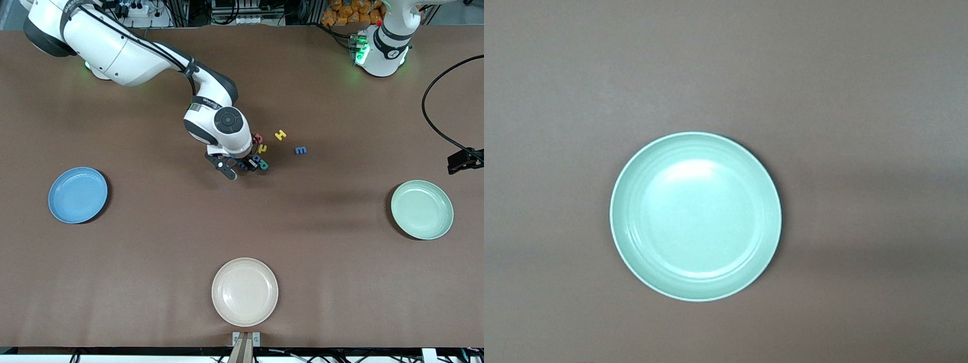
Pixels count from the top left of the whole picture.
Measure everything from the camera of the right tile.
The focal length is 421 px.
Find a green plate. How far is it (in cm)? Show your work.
Position in the image: (694, 215)
Edges: (610, 216), (782, 216)
Size in pixels = 782 - 610 = 172 px
Real size ≈ 20.1 cm
Distance from the camera = focal length * real size / size in pixels = 421 * 20.1 / 172 = 49.2 cm
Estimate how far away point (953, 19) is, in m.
0.458
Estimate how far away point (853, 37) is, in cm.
46.6
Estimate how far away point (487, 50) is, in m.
0.482
